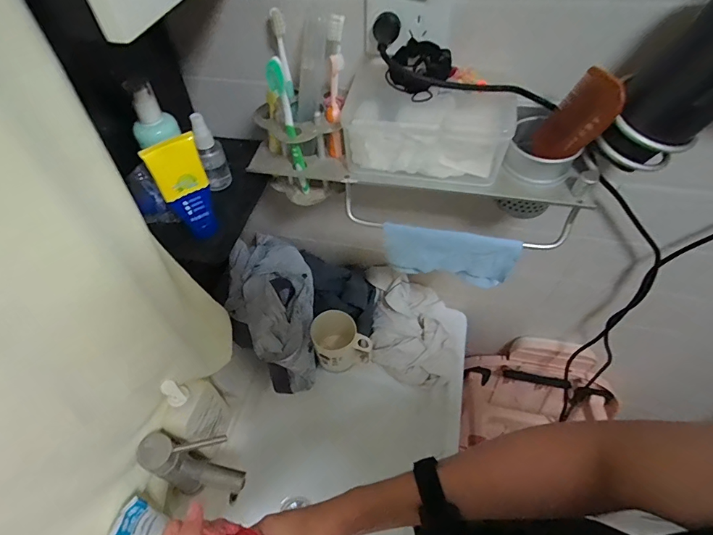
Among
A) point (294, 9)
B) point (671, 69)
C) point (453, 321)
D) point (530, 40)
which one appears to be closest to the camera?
point (671, 69)

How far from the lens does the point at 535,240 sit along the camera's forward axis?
64.2cm

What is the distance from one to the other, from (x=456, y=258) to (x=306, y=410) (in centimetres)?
45.0

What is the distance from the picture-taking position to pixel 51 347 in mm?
337

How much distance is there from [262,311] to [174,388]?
0.201 m

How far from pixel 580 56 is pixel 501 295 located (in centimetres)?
44.4

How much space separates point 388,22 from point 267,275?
1.429 ft

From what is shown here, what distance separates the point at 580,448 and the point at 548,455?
0.026 metres

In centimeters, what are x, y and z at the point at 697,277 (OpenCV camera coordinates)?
(48.8, 1.4, 62.3)

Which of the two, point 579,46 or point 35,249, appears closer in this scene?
point 35,249

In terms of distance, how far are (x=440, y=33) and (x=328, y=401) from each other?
630 mm

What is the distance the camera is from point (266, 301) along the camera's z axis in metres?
0.692

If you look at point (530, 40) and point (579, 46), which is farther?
point (530, 40)

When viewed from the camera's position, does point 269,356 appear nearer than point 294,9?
No

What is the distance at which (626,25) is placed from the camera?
0.389 meters

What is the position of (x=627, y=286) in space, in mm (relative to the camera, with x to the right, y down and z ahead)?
(414, 30, 656)

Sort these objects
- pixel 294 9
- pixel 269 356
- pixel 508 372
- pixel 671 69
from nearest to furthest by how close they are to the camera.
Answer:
pixel 671 69
pixel 294 9
pixel 269 356
pixel 508 372

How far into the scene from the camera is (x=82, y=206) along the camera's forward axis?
1.054ft

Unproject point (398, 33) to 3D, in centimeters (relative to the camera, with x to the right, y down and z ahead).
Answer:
(4.5, -25.4, 44.5)

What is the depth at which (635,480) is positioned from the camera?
321 millimetres

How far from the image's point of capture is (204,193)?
1.439ft

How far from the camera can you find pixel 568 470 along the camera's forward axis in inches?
13.59

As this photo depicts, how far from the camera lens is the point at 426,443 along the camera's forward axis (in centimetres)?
73.9
